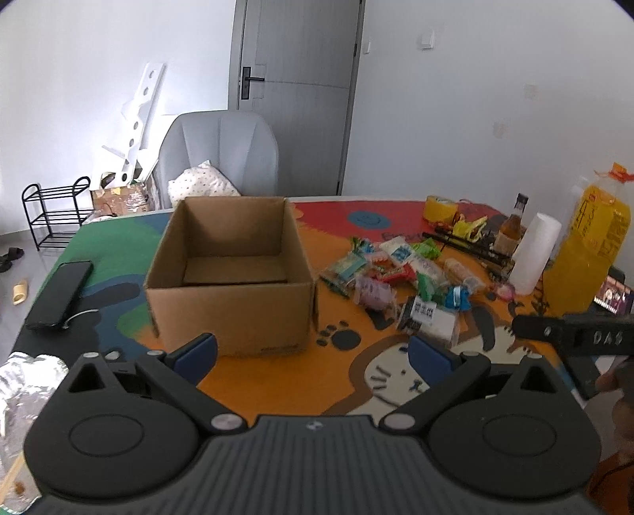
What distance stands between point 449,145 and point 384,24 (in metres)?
1.01

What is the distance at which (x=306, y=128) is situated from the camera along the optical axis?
193.2 cm

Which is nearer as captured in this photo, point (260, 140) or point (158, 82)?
point (260, 140)

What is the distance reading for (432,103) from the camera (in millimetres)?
1119

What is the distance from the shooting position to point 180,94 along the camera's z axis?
154.1 centimetres

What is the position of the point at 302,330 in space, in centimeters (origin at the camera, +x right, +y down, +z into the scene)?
(-1.1, 6.2, 28.1)

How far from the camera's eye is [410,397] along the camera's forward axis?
275mm

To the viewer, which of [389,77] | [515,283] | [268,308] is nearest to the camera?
[268,308]

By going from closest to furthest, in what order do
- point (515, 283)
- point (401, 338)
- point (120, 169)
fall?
point (401, 338)
point (515, 283)
point (120, 169)

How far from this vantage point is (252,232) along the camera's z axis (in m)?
0.43

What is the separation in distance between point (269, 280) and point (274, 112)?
69.88 inches

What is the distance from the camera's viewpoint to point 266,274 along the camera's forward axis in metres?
0.41

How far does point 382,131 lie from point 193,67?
1.28 meters

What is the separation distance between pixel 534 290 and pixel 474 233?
0.18 m

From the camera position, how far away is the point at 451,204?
63.2 centimetres

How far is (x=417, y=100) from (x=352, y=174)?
34.77 inches

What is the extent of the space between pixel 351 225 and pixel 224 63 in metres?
1.67

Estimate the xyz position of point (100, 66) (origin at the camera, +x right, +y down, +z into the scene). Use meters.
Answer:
(-1.405, -1.315, 1.208)

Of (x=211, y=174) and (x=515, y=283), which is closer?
(x=515, y=283)

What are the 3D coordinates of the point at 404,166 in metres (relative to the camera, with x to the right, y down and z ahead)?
(0.471, -0.518, 1.429)

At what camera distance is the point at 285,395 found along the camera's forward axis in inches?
10.61

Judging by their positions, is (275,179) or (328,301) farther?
(275,179)

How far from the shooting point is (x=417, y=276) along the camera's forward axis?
0.39 m
